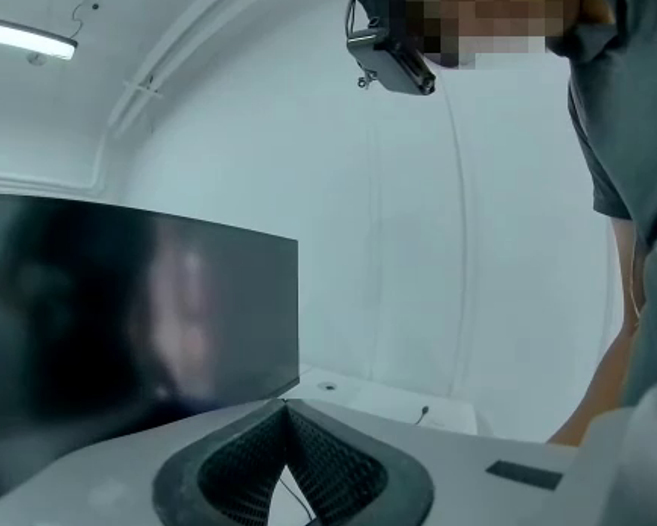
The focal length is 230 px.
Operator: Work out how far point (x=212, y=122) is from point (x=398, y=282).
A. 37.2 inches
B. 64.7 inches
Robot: B
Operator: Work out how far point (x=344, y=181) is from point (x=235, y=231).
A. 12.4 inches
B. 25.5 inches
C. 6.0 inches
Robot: B
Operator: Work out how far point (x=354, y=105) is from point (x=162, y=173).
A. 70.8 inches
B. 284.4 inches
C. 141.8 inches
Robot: A
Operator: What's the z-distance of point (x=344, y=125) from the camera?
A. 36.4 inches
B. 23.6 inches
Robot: A
